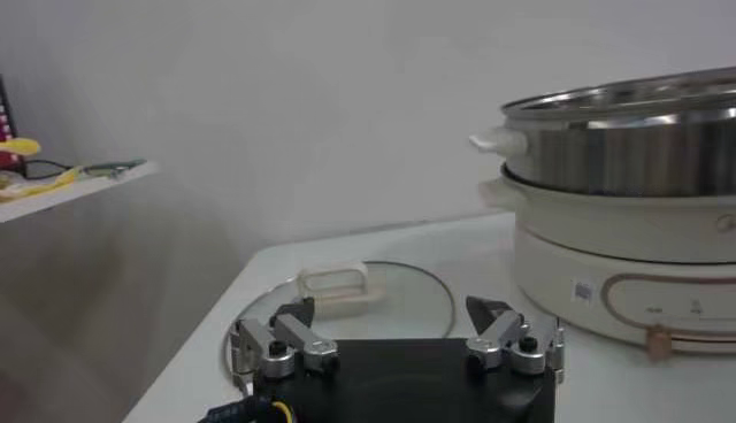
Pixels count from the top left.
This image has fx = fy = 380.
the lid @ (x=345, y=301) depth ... 455 mm
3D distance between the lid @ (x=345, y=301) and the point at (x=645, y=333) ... 300 mm
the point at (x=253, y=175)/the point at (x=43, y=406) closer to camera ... The point at (x=253, y=175)
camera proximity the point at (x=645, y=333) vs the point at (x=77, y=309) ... The point at (x=645, y=333)
